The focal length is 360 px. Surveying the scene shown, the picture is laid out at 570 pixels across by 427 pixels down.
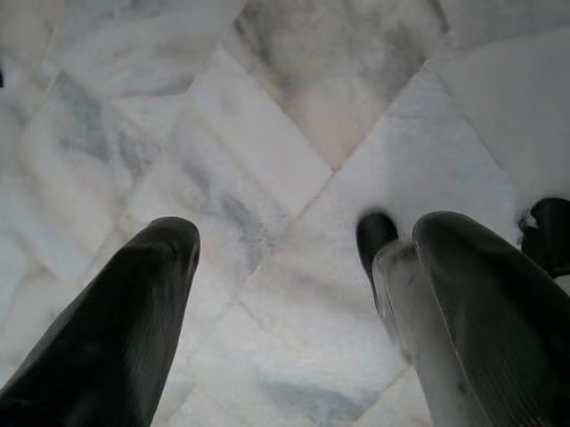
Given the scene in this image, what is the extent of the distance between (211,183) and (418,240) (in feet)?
1.945

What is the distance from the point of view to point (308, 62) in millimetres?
613

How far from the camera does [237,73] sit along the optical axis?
0.636 metres

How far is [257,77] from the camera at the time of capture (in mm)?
631

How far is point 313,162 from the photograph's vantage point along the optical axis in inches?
24.72

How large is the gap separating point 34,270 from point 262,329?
52.1cm

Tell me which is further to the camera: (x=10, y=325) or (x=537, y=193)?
(x=10, y=325)

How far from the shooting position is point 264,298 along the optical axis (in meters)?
0.669

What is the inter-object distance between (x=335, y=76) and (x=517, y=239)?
405 mm

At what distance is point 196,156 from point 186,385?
17.97 inches

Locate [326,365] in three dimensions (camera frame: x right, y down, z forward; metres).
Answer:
(0.071, 0.277, 0.662)

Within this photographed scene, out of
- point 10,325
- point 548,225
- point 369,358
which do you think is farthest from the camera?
point 10,325

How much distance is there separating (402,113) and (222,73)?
32.2cm

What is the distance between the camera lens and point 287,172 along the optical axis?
0.638 meters

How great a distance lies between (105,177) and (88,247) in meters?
0.152

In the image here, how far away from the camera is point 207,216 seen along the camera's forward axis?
67.3 centimetres

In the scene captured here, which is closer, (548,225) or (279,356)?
(548,225)

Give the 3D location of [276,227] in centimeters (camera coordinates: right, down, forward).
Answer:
(-2.1, 2.2, 65.1)

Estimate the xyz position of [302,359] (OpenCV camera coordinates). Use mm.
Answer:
(26, 270, 670)

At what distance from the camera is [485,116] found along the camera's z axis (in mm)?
574

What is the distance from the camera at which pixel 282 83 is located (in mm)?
624

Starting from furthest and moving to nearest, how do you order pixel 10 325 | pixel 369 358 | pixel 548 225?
pixel 10 325
pixel 369 358
pixel 548 225

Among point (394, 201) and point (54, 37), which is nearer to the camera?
point (394, 201)
